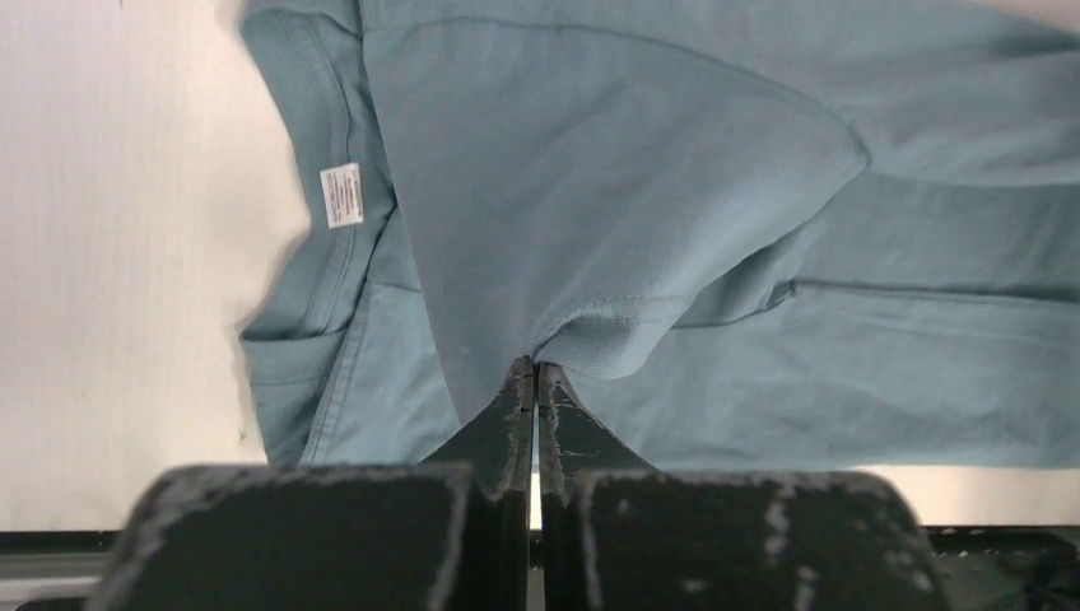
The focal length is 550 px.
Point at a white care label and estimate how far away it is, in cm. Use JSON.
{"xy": [343, 194], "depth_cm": 23.4}
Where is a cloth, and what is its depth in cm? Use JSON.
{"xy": [613, 191], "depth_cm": 22.9}
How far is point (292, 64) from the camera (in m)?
0.24
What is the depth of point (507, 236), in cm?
22.1
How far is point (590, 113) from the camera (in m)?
0.24
